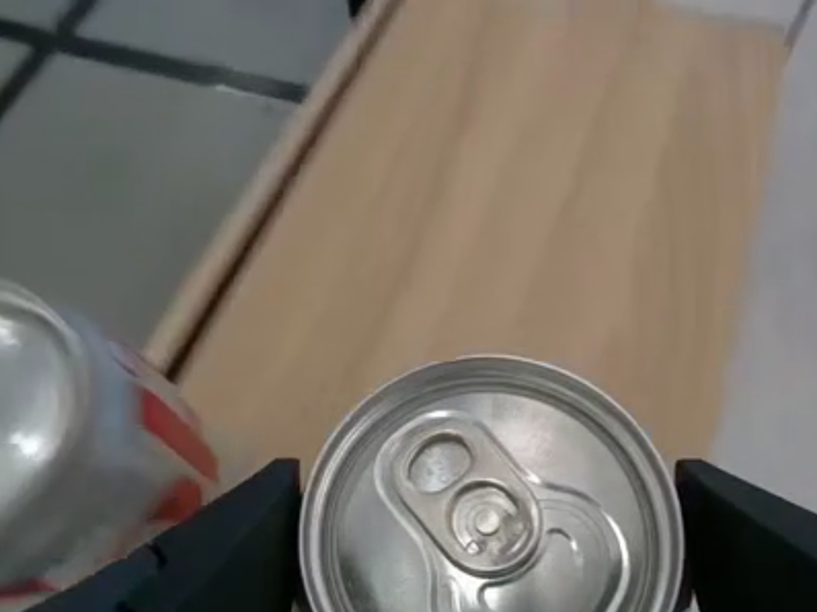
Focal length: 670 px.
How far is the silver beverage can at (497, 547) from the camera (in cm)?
9.5
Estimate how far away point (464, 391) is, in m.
0.106
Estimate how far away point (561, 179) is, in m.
0.299
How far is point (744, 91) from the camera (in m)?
0.314
